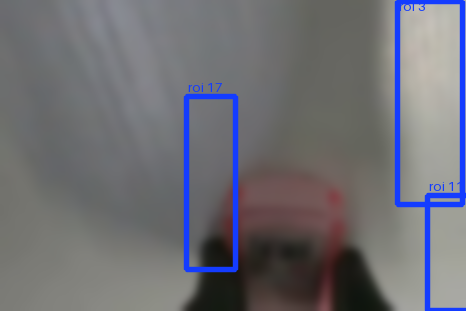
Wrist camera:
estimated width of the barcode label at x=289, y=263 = 0.7 in.
